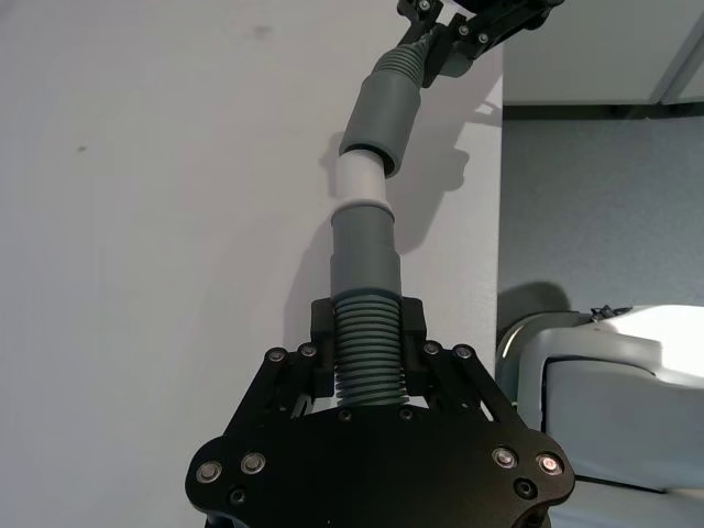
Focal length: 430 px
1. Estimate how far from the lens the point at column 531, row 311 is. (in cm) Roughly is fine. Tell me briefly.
Around 105 centimeters.
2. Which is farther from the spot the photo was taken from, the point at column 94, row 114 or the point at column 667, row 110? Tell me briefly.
Probably the point at column 667, row 110.
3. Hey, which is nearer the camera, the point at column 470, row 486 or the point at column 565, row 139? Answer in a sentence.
Pretty sure it's the point at column 470, row 486.
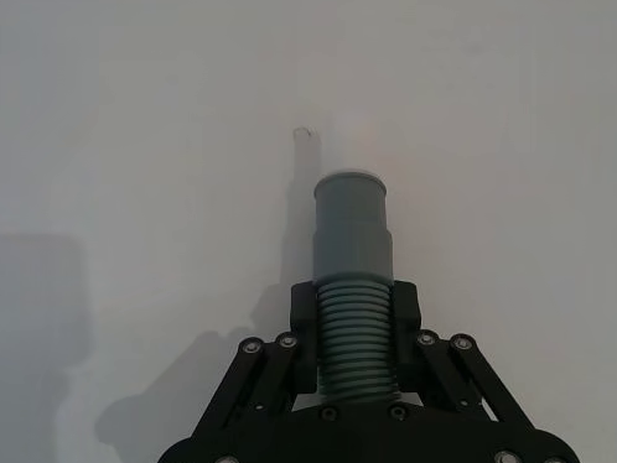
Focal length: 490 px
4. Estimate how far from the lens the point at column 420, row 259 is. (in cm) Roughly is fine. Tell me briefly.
Around 19 centimeters.
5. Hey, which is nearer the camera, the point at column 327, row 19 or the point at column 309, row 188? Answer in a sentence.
Pretty sure it's the point at column 309, row 188.
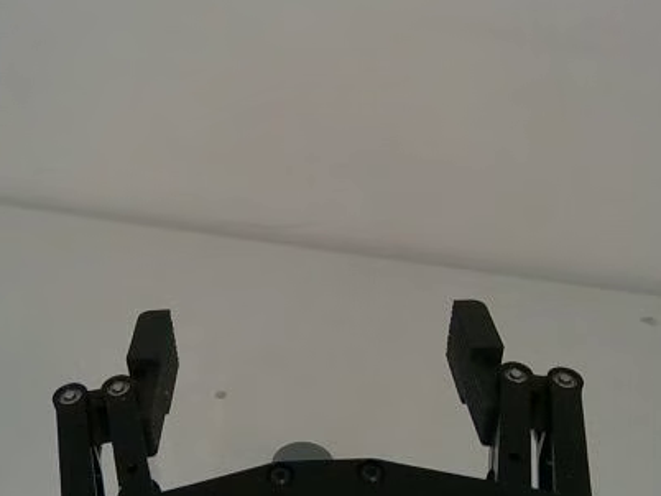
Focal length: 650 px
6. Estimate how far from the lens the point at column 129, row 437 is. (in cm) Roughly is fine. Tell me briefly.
Around 14 centimeters.
